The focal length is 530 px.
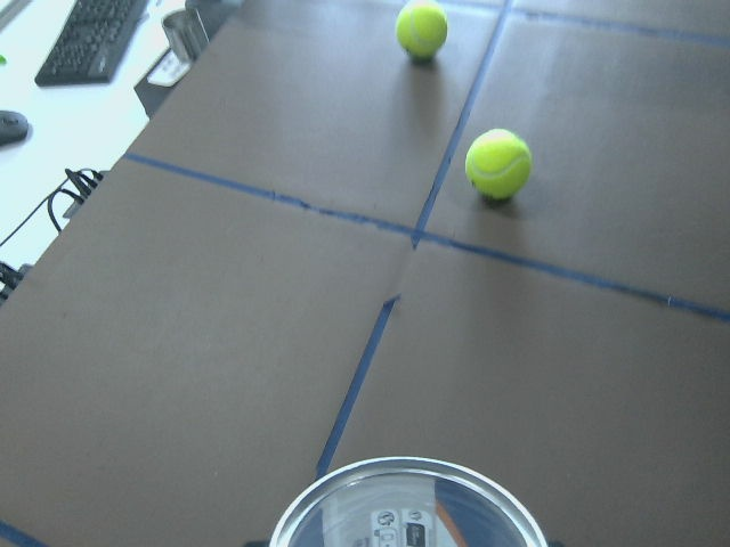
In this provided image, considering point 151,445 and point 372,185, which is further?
point 372,185

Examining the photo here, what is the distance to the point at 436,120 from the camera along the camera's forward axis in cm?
66.7

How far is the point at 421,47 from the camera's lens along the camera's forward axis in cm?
70.2

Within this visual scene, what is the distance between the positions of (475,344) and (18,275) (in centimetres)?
52.9

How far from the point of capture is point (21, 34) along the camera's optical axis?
41.18 inches

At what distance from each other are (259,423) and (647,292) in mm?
386

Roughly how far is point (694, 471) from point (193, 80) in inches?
29.50

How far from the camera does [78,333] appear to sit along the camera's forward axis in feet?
1.797

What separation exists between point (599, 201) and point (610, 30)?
311 millimetres

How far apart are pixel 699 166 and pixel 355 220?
387 mm

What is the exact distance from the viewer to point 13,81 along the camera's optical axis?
3.171ft

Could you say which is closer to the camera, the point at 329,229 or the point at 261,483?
the point at 261,483

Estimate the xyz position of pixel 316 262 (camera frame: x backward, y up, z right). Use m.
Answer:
(-0.568, 0.015, -0.052)

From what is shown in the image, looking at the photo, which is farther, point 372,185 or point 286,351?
point 372,185

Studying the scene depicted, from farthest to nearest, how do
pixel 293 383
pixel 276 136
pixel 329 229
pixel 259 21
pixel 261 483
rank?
pixel 259 21 > pixel 276 136 > pixel 329 229 > pixel 293 383 > pixel 261 483

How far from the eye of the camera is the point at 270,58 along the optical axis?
2.510 feet

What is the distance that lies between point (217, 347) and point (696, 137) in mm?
584

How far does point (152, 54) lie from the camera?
3.168 ft

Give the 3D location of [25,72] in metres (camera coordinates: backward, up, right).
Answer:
(-0.978, 0.379, -0.630)

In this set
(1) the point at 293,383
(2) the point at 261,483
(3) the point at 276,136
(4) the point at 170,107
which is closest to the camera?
(2) the point at 261,483

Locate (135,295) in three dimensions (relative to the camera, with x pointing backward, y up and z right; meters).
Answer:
(-0.567, -0.020, -0.246)

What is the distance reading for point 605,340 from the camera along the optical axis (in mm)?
489

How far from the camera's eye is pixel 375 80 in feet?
2.358
